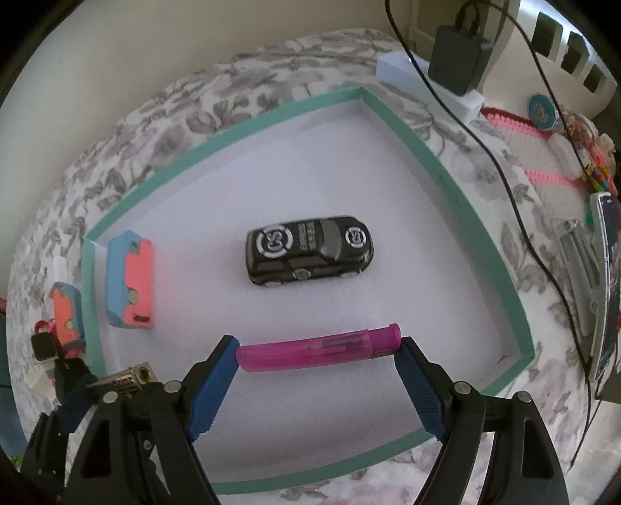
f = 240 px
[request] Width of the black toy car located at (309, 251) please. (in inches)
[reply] 1.3 in
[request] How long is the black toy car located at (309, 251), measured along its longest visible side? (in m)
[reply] 0.069 m
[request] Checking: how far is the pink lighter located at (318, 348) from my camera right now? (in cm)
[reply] 10.8 cm
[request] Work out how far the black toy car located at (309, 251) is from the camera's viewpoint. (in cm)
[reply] 11.8 cm
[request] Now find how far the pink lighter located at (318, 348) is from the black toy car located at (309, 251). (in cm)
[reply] 4.7 cm
